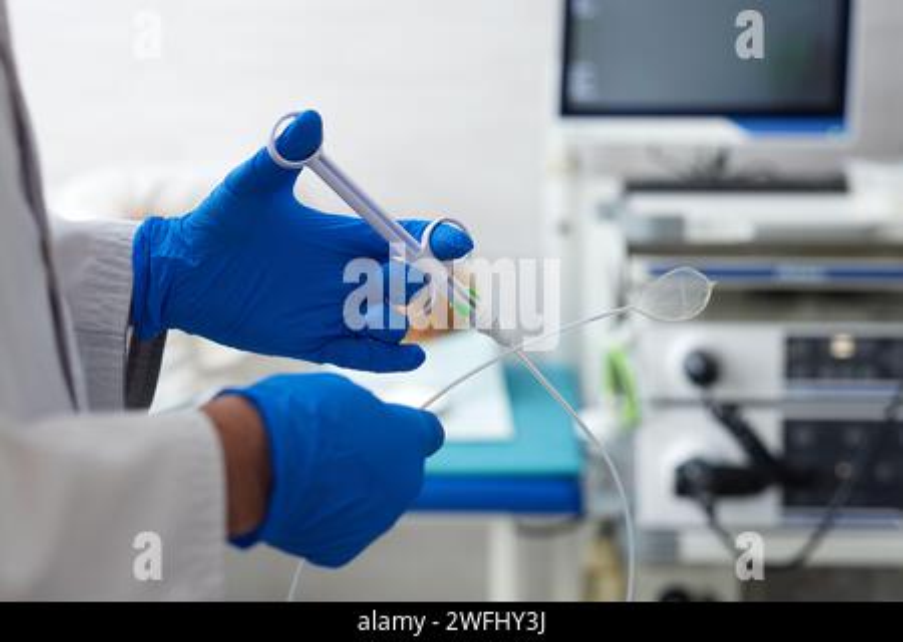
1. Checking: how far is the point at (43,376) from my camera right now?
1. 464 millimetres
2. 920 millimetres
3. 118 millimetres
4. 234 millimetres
2. 920 millimetres
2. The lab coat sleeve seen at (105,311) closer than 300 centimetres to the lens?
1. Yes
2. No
1. Yes
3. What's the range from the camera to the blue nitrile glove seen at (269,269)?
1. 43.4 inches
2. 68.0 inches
1. 43.4 inches
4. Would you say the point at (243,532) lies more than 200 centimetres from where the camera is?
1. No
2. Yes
1. No
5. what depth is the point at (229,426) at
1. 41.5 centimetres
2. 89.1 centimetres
2. 89.1 centimetres
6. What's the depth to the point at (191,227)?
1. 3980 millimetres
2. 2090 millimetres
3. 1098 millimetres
3. 1098 millimetres
